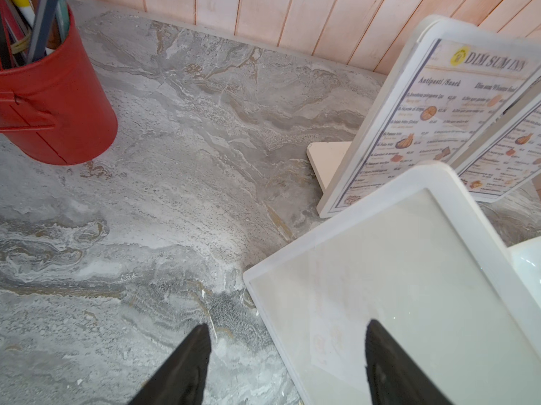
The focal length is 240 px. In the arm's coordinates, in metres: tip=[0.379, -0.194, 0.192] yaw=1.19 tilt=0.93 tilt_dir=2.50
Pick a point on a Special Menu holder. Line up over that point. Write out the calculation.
Special Menu holder: pixel (463, 70)
Where the gripper would land: (232, 317)
Gap right in the picture ~ 0.146 m
Gap up in the picture ~ 0.173 m
Picture right, in the arm's axes = (cos(yaw), sin(yaw)) = (cos(1.19), sin(1.19)) = (0.372, 0.928)
Picture up, in the arm's axes = (-sin(yaw), cos(yaw)) = (-0.928, 0.372)
Move = gap right * picture right + gap up * picture up = 0.146 * (0.372, 0.928) + 0.173 * (-0.928, 0.372) = (-0.106, 0.200) m
Goal = tip + move = (0.379, -0.194) + (-0.106, 0.200) = (0.273, 0.006) m
Distance to move = sqrt((-0.106)**2 + 0.200**2) = 0.226 m
Lined up before the move (within 0.02 m)? 0.226 >= 0.02, so no
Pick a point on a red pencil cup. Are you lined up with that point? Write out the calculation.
Red pencil cup: pixel (41, 102)
Where the gripper would land: (232, 317)
Gap right in the picture ~ -0.165 m
Gap up in the picture ~ 0.142 m
Picture right, in the arm's axes = (cos(yaw), sin(yaw)) = (cos(1.19), sin(1.19)) = (0.372, 0.928)
Picture up, in the arm's axes = (-sin(yaw), cos(yaw)) = (-0.928, 0.372)
Move = gap right * picture right + gap up * picture up = -0.165 * (0.372, 0.928) + 0.142 * (-0.928, 0.372) = (-0.193, -0.100) m
Goal = tip + move = (0.379, -0.194) + (-0.193, -0.100) = (0.186, -0.294) m
Distance to move = sqrt((-0.193)**2 + (-0.100)**2) = 0.217 m
Lined up (within 0.02 m)? 0.217 >= 0.02, so no
